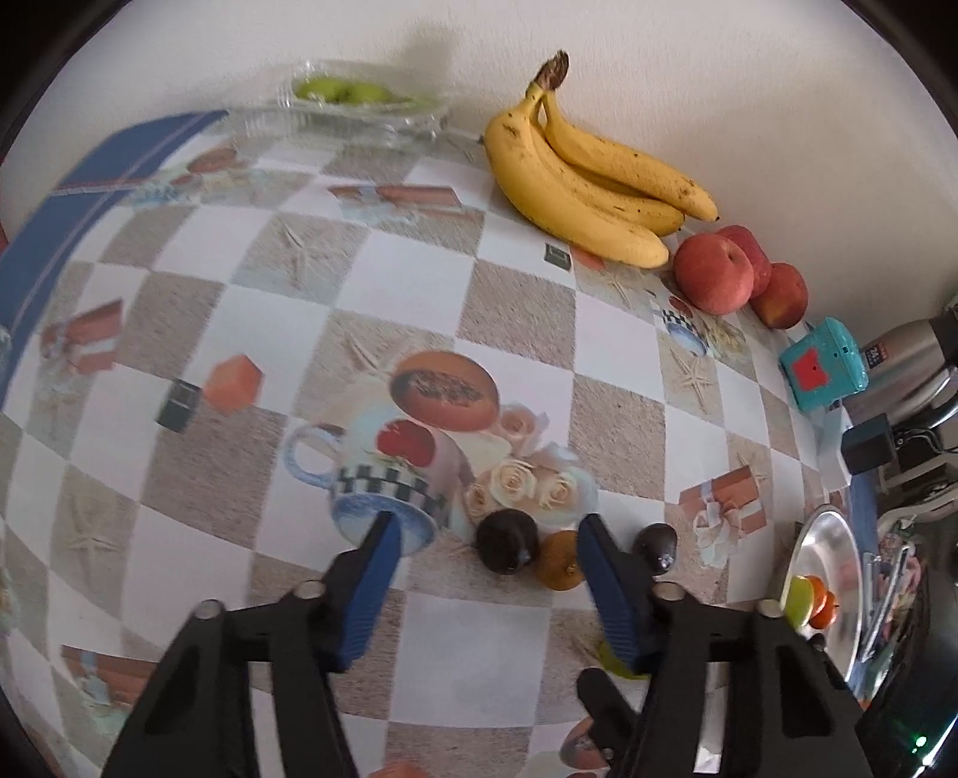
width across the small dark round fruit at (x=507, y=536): 2.5 centimeters.
